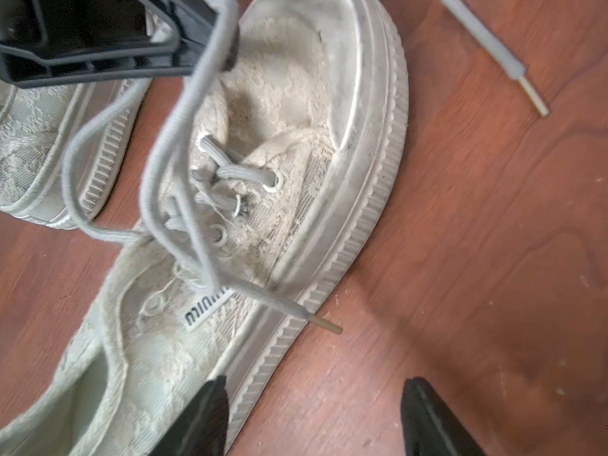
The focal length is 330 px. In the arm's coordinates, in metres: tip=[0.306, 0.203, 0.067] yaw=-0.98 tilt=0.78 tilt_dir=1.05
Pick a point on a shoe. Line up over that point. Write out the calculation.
Shoe: pixel (298, 138)
Spot straight below the gripper: (369, 363)
Gap right in the image ≈ -0.015 m
Gap up in the image ≈ 0.082 m
Image right, in the arm's axes = (cos(yaw), sin(yaw)) = (cos(-0.98), sin(-0.98)) = (0.557, -0.830)
Image up, in the arm's axes = (-sin(yaw), cos(yaw)) = (0.830, 0.557)
Move = gap right * image right + gap up * image up = -0.015 * (0.557, -0.830) + 0.082 * (0.830, 0.557) = (0.060, 0.058) m
Target = tip + move = (0.306, 0.203) + (0.060, 0.058) = (0.366, 0.261) m
Length of the move = sqrt(0.060^2 + 0.058^2) = 0.083 m
Lined up before the move (within 0.02 m)? 0.083 >= 0.02, so no
